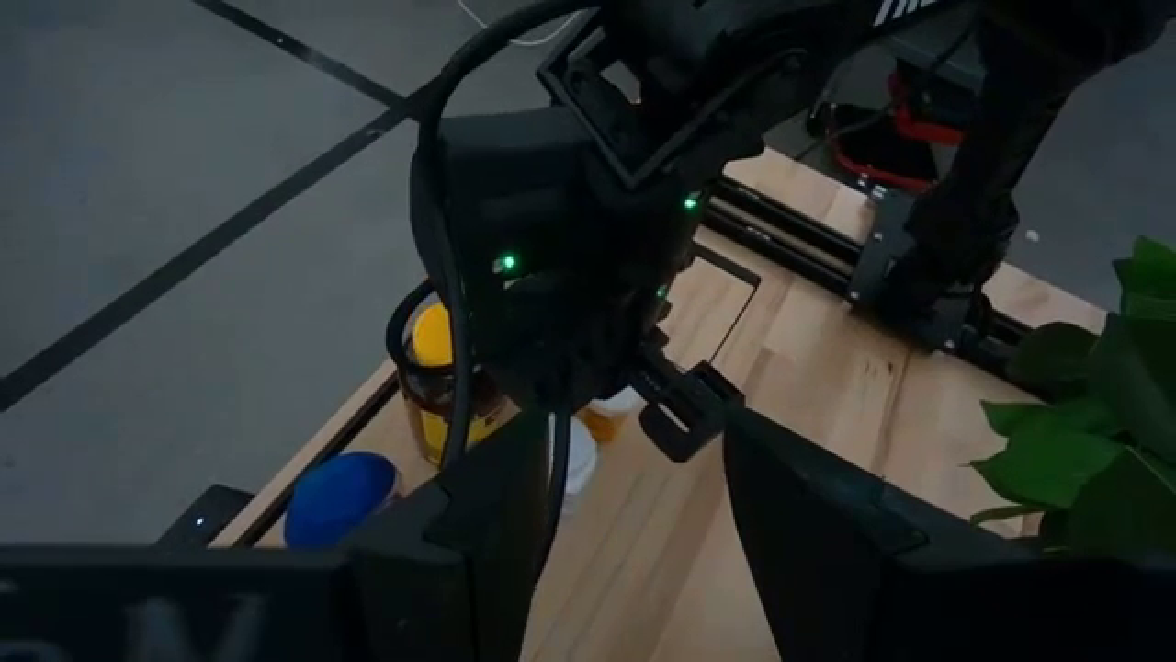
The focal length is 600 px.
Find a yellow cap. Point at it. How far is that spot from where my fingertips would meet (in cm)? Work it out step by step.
Where the fingertips would meet: at (647, 440), depth ≈ 11.0 cm
Yellow cap: at (430, 330), depth ≈ 35.2 cm
Forward = object depth - fingertip depth = 35.2 - 11.0 = 24.2 cm
Right of the fingertips ≈ -10.5 cm
Down from the fingertips ≈ -2.3 cm
Total distance = sqrt(forward^2 + right^2 + down^2) = sqrt(24.2^2 + (-10.5)^2 + (-2.3)^2) = 26.5 cm
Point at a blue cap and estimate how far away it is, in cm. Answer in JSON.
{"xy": [344, 488], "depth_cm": 33.5}
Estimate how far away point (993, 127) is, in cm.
44.0
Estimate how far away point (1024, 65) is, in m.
0.366
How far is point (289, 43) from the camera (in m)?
2.093
